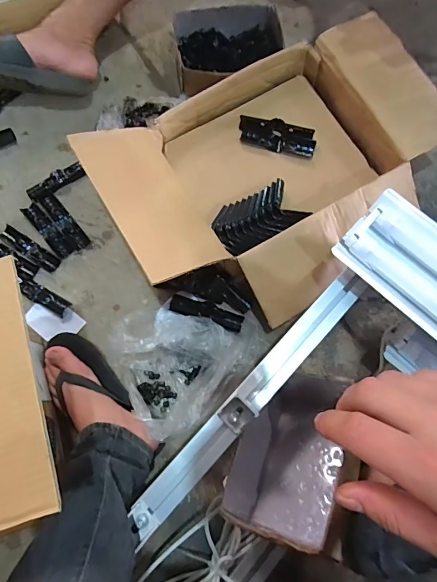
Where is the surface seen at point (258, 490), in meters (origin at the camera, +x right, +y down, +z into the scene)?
(0.059, 0.298, 0.575)

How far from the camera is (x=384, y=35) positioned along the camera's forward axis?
2.171 feet

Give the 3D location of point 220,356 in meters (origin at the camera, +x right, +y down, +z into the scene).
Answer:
(0.004, 0.108, 0.633)

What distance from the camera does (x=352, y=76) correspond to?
25.16 inches

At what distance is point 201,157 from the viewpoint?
2.199 feet

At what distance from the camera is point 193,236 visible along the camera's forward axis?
22.44 inches

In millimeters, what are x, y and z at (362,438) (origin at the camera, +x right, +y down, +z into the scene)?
(74, 76, 198)

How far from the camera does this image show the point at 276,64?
687mm

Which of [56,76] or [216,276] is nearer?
[216,276]

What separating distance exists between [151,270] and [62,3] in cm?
58.1

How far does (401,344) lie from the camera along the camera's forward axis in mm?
566

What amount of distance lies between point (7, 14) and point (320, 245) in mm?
702

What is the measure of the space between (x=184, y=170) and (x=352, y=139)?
1.030 ft

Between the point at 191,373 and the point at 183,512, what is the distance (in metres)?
0.220

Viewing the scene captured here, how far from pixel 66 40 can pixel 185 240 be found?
1.649 feet

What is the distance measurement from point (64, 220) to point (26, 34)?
34.6cm

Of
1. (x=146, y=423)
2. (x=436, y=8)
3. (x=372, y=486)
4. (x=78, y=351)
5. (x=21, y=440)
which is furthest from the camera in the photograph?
(x=436, y=8)

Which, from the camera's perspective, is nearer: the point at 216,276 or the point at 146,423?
the point at 146,423

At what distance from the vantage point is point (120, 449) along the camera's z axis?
537 millimetres

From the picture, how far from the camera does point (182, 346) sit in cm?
62.6

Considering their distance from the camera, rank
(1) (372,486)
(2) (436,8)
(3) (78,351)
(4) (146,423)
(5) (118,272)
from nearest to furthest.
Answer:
(1) (372,486) → (4) (146,423) → (3) (78,351) → (5) (118,272) → (2) (436,8)

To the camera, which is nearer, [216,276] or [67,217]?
[216,276]

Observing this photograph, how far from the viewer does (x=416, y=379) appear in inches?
8.69
